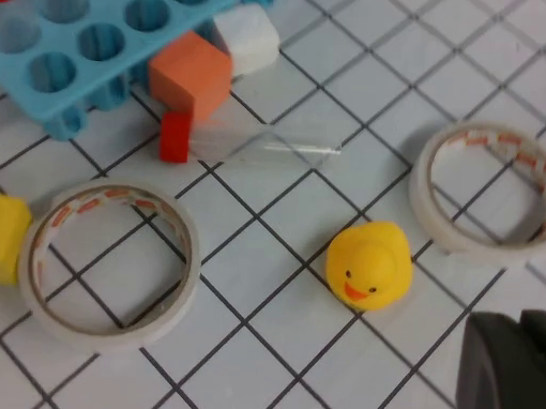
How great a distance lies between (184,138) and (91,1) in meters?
0.096

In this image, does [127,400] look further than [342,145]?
No

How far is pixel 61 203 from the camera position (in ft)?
1.154

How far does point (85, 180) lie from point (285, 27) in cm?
17.9

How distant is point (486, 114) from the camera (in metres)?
0.442

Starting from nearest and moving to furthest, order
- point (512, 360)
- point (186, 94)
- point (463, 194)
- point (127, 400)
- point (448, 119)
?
point (512, 360) < point (127, 400) < point (186, 94) < point (463, 194) < point (448, 119)

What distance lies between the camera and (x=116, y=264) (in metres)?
0.358

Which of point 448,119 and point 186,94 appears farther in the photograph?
point 448,119

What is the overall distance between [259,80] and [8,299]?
20.5 cm

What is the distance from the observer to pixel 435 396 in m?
0.347

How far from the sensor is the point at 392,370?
350 mm

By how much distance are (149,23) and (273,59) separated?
0.286ft

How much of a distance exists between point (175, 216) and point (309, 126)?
113 mm

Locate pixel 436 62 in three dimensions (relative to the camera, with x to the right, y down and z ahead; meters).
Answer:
(0.114, -0.100, 0.458)

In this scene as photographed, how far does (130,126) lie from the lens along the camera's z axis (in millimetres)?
402

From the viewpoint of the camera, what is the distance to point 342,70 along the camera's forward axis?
1.462 ft

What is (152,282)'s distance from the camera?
14.01 inches

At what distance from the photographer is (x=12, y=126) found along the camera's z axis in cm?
39.2

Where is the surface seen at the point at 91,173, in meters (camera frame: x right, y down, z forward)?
(-0.107, -0.018, 0.383)

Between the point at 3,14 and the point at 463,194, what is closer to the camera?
the point at 3,14

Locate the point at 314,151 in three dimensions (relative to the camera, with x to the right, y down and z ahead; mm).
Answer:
(26, -34, 411)

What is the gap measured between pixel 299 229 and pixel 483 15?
0.766 ft

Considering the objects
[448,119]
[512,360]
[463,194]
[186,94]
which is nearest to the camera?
[512,360]
